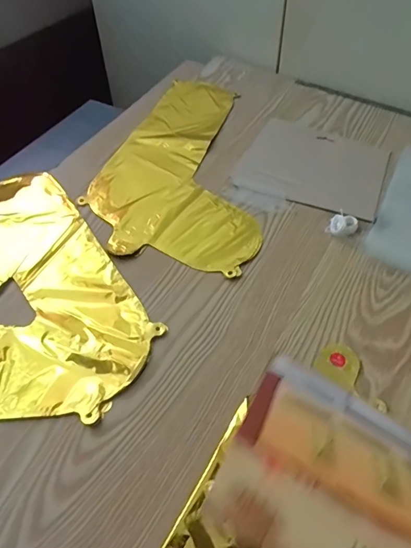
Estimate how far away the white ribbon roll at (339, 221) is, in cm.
52.6
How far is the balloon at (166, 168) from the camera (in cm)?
61.8
